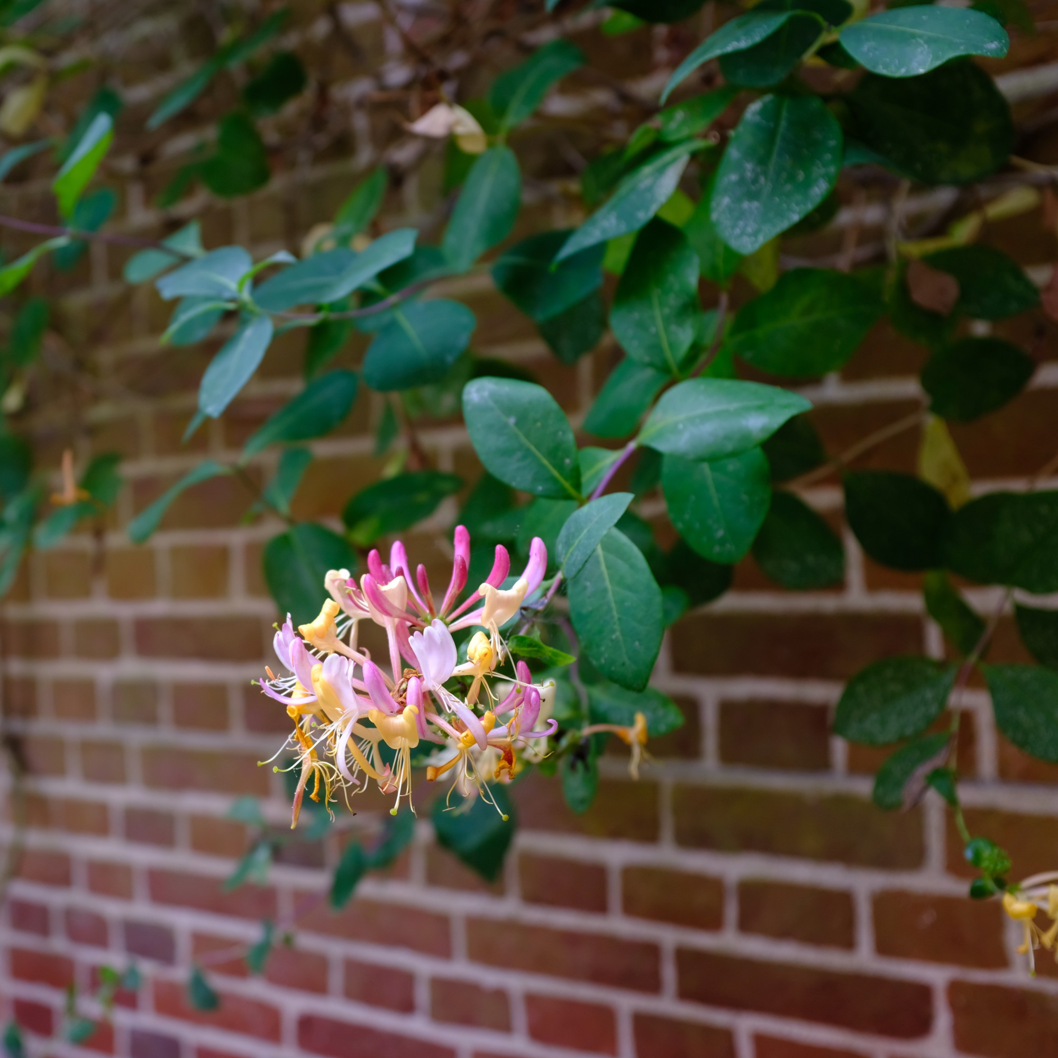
A ruler laid along the green leaf @ [718, 417] would read about 5.4 cm.
From the camera's viewpoint, the farther of the yellowing leaf @ [942, 462] and the green leaf @ [718, 417] is the yellowing leaf.
The estimated width of the green leaf @ [718, 417] is 2.5 cm.
Edge to edge, the honeysuckle flower cluster @ [411, 681] spans 9.4 cm.
Looking through the camera, the honeysuckle flower cluster @ [411, 681] is about 37.5 cm away.
